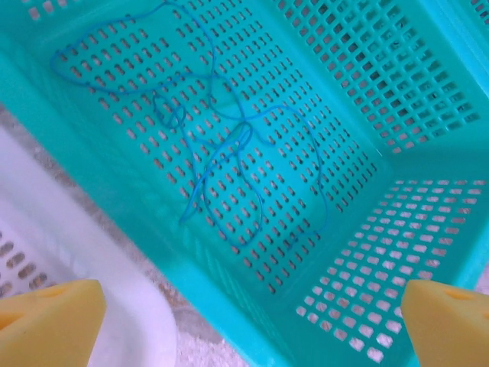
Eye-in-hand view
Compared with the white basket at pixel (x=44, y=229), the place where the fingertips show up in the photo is lower.
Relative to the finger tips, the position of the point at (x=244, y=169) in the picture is higher.
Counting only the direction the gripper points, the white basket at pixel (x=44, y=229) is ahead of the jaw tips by 3.1 cm.
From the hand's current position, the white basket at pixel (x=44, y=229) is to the left.
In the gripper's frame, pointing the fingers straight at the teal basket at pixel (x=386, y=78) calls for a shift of 11.8 cm right and 4.2 cm up.
